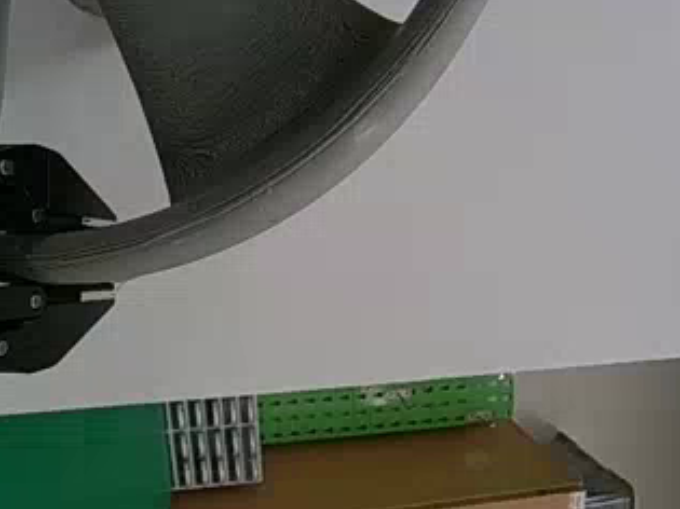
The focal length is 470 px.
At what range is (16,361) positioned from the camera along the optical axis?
0.356 ft

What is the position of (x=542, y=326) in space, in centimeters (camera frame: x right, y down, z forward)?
(16.7, 6.0, 39.8)

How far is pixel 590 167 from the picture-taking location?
381mm

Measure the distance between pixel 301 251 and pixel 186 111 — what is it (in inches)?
9.06

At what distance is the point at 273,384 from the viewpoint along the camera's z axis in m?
0.366

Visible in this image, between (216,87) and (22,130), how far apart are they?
25.9cm

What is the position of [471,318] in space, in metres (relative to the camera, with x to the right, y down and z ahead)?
(0.105, 0.052, 0.386)

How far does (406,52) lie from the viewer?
110 mm

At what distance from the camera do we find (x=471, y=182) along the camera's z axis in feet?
1.201

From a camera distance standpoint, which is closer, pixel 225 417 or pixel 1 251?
pixel 1 251

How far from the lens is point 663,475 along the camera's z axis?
1688 mm

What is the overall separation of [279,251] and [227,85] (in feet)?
0.749

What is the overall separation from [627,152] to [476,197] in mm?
128

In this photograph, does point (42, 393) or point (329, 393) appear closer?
point (42, 393)

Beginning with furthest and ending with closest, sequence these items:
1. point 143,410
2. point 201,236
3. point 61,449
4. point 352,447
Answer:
1. point 352,447
2. point 143,410
3. point 61,449
4. point 201,236

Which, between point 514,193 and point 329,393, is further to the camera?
point 329,393

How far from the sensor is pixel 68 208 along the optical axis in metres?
0.121

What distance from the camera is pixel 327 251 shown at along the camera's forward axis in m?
0.355

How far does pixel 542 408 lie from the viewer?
156.1 centimetres

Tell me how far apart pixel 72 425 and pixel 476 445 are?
1122mm

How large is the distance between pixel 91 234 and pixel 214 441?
44.46 inches

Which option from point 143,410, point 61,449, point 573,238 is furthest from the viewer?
point 143,410

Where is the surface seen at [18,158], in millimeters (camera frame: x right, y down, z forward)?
(-81, -24, 110)
